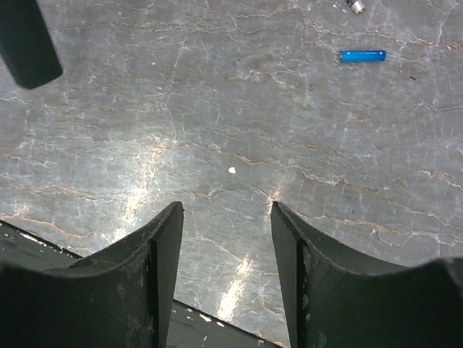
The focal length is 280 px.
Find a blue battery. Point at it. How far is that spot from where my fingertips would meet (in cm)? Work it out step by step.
Where the fingertips would meet: pixel (225, 209), depth ≈ 14.9 cm
Blue battery: pixel (348, 56), depth ≈ 27.3 cm
Forward = object depth - fingertip depth = 27.3 - 14.9 = 12.4 cm
Right of the fingertips ≈ 11.7 cm
Down from the fingertips ≈ -13.3 cm
Total distance = sqrt(forward^2 + right^2 + down^2) = sqrt(12.4^2 + 11.7^2 + (-13.3)^2) = 21.6 cm
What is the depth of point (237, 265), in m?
0.295
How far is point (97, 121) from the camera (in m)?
0.295
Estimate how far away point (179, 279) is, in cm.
29.8
